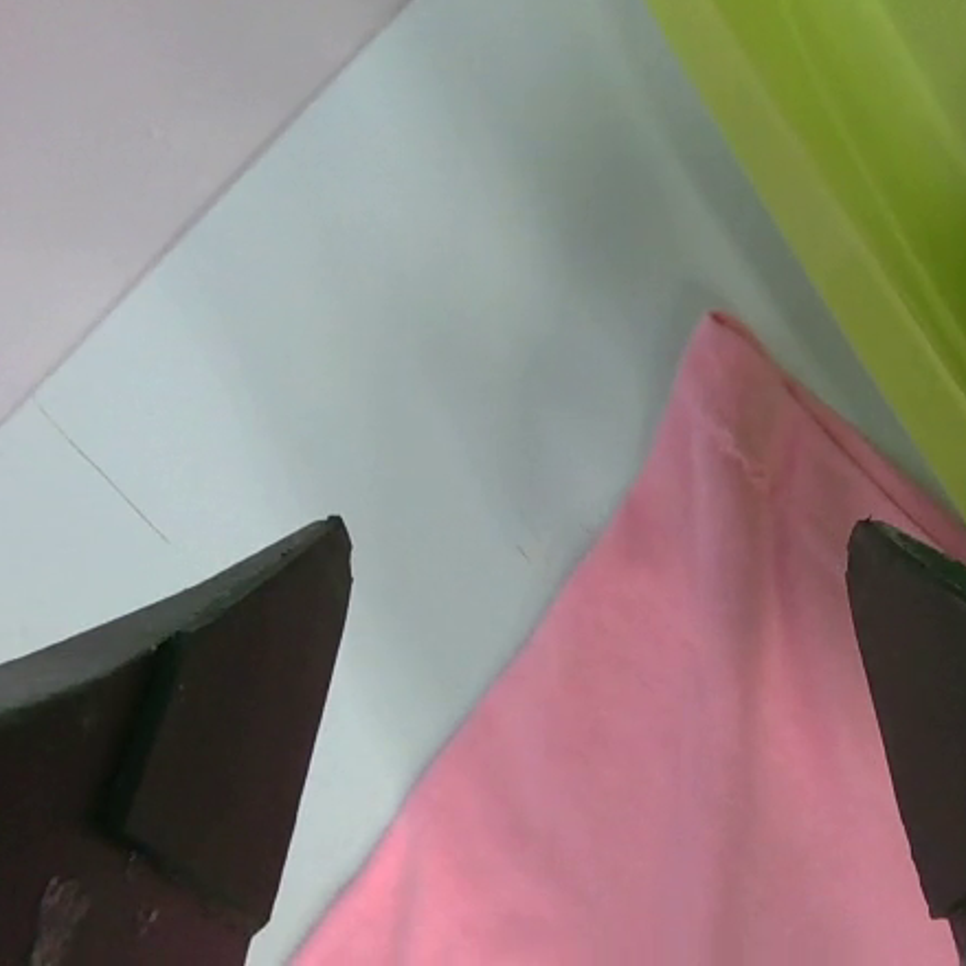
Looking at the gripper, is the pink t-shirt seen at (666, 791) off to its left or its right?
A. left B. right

B

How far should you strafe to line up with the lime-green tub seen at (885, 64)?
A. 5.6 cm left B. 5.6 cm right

B

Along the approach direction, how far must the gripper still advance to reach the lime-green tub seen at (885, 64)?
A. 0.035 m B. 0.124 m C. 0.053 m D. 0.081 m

D

